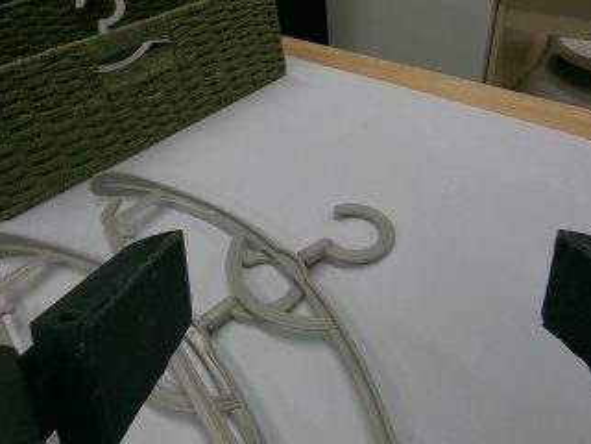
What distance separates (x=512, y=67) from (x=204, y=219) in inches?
61.75

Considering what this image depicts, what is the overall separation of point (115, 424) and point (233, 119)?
44.5 centimetres

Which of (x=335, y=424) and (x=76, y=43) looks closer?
(x=335, y=424)

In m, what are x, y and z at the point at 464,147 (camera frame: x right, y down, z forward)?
(0.164, -0.073, 0.376)

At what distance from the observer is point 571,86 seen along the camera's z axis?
1517 mm

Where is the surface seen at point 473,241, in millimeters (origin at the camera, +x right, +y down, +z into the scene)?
(135, 15, 292)

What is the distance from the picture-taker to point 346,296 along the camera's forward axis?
277 mm

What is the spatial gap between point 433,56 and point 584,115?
1221 millimetres

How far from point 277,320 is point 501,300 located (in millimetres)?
147

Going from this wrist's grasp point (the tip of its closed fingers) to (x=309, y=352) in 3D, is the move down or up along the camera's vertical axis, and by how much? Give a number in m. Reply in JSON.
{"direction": "down", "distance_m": 0.075}

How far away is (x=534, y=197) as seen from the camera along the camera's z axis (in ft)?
1.030

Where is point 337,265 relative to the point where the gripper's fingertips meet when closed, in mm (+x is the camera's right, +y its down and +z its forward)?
(13, 26, 187)

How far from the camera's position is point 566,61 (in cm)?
165.4

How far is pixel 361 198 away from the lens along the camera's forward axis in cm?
34.8

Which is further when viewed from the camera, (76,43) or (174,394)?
(76,43)

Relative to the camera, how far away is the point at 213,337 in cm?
27.2

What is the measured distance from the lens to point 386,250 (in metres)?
0.297

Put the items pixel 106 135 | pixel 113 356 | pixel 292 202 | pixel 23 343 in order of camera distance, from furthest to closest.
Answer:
pixel 106 135 → pixel 292 202 → pixel 23 343 → pixel 113 356

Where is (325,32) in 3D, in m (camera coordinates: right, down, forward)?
(0.120, -0.728, 1.533)

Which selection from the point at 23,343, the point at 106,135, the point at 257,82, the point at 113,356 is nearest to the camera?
the point at 113,356

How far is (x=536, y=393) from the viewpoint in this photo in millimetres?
209

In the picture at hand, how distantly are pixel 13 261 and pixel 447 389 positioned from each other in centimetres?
35.4

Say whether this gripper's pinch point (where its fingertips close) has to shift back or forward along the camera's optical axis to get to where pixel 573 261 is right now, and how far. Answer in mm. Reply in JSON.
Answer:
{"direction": "back", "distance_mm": 31}

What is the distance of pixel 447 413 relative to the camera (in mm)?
211

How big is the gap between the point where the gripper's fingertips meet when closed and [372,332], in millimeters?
160

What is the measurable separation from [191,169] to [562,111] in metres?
0.407

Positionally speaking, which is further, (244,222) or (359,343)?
(244,222)
